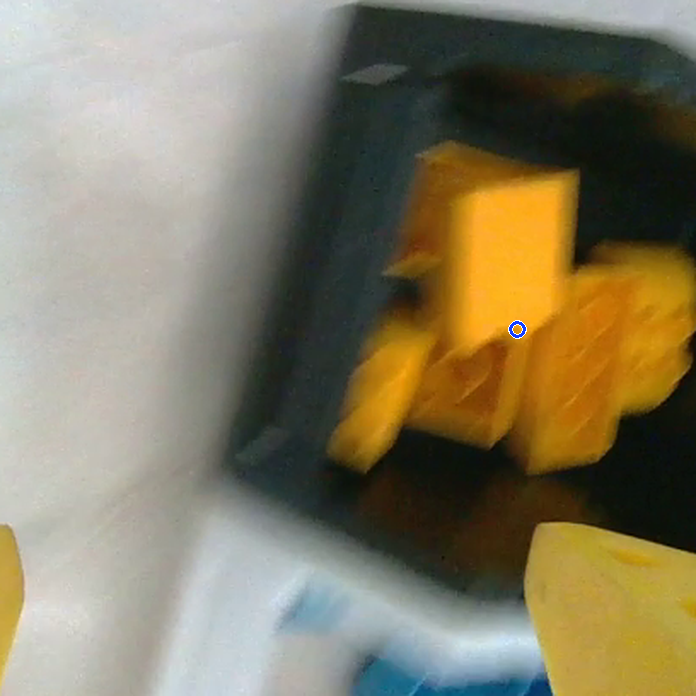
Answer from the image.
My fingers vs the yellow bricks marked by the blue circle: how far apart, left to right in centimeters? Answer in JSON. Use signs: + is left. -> {"left_cm": -6.5}
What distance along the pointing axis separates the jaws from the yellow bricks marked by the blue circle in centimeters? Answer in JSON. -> {"estimate_cm": 8.6}
